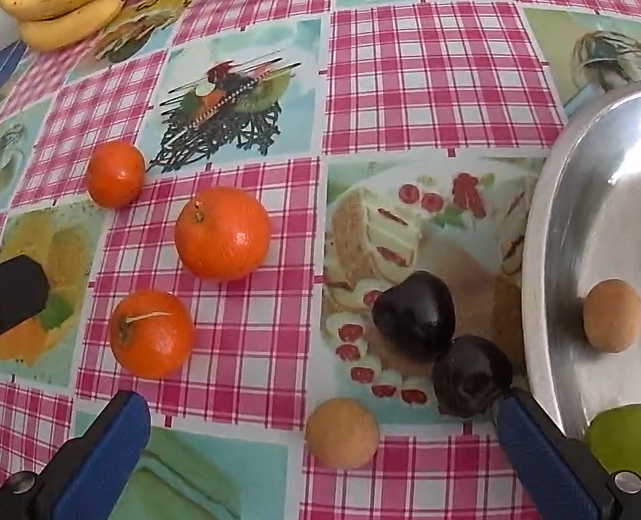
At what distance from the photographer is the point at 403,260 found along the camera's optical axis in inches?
6.55

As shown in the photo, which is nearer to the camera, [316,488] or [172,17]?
[316,488]

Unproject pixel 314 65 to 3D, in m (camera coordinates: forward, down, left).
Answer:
(0.224, -0.115, 0.003)

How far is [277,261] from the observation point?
0.18 metres

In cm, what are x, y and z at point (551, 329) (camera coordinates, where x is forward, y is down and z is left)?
(11.7, 2.2, -7.5)

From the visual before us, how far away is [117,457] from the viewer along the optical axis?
8.2 cm

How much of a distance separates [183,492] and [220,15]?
1.029ft

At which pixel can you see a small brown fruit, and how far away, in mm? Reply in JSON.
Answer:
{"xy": [341, 431], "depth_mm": 127}

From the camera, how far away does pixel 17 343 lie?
20.1 cm

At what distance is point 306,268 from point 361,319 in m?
0.03

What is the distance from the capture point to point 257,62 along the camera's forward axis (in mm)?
238

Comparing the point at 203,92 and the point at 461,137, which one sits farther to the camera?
the point at 203,92

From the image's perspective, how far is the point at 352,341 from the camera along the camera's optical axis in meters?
0.16

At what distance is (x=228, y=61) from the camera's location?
245mm

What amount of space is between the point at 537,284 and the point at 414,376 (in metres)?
0.06

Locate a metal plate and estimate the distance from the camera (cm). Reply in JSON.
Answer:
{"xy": [578, 192], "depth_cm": 14.1}

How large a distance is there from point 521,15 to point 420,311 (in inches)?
8.28

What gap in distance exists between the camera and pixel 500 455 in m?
0.13

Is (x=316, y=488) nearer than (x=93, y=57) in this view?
Yes
